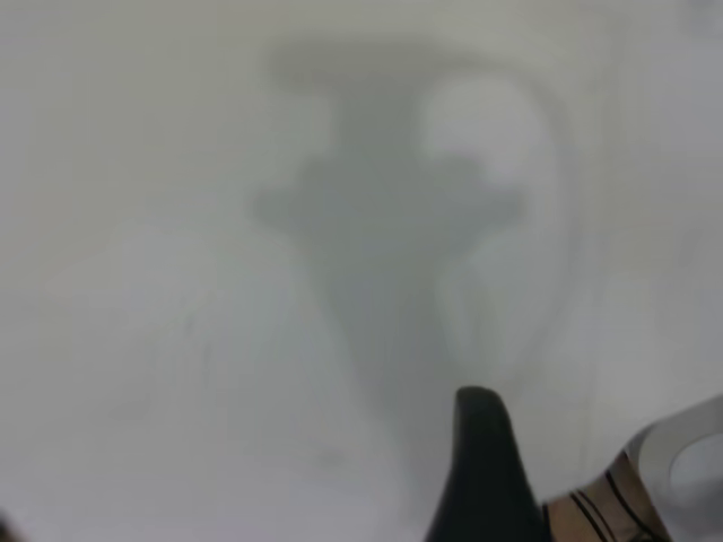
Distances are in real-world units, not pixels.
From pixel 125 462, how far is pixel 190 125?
0.25 m

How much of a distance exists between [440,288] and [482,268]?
30 millimetres

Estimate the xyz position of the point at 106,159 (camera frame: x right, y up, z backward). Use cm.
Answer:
(-16.5, 7.5, -43.8)

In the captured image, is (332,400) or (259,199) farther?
(332,400)

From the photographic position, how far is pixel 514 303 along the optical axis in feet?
1.47

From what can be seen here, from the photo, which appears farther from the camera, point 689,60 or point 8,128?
point 8,128

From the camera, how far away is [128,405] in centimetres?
48.8

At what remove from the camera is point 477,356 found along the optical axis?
46.1 centimetres

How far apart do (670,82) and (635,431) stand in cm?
22.6

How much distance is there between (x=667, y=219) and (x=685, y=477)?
18.1 centimetres

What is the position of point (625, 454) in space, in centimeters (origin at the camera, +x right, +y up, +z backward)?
(17.4, -12.0, -47.5)

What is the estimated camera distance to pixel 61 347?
0.48 meters

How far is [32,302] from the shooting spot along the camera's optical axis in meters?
0.47

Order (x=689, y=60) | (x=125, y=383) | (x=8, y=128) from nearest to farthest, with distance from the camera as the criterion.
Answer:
(x=689, y=60)
(x=8, y=128)
(x=125, y=383)

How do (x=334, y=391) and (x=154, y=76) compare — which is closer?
(x=154, y=76)

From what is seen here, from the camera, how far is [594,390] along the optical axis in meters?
0.46

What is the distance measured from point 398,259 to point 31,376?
0.27 meters

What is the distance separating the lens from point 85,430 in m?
0.50

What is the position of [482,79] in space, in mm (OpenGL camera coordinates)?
(67, 118, -411)

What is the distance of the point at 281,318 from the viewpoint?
462 mm

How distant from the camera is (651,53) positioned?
0.40 meters

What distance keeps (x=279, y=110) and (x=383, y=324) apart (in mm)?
152

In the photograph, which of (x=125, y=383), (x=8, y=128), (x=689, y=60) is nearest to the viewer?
(x=689, y=60)
